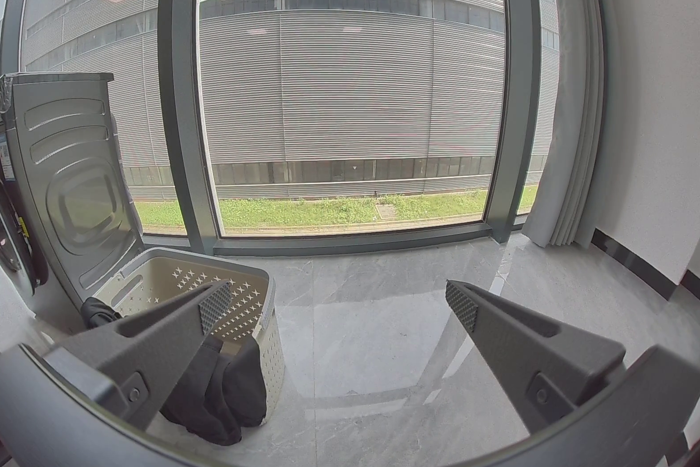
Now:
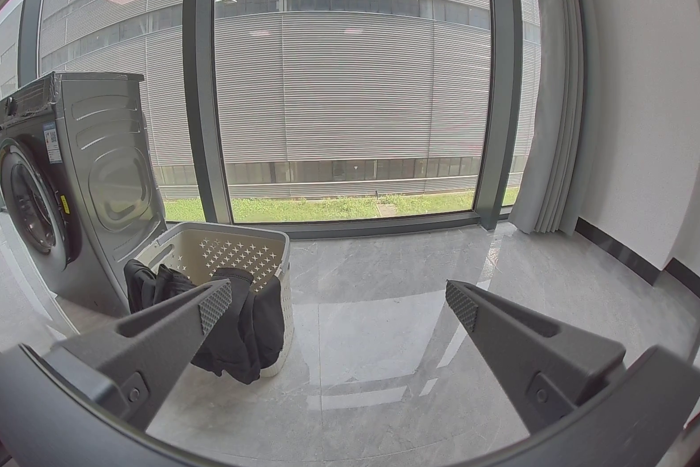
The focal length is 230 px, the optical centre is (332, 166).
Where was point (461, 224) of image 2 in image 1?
[471, 237]
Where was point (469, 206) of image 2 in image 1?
[476, 213]
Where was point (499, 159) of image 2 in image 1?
[515, 165]
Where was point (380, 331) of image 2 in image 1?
[384, 371]
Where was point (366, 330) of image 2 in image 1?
[368, 369]
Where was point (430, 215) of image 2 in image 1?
[438, 228]
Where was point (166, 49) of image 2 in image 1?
[144, 44]
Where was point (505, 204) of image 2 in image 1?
[519, 213]
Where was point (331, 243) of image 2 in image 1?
[328, 261]
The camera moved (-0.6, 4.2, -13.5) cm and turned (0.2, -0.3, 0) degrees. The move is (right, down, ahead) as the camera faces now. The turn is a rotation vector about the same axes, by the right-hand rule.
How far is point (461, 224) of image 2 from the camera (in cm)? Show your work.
In image 1: (471, 237)
Lens distortion: too large to triangulate
Depth ≈ 121.0 cm
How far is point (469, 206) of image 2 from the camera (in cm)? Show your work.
In image 1: (476, 213)
Lens distortion: too large to triangulate
Depth ≈ 128.1 cm
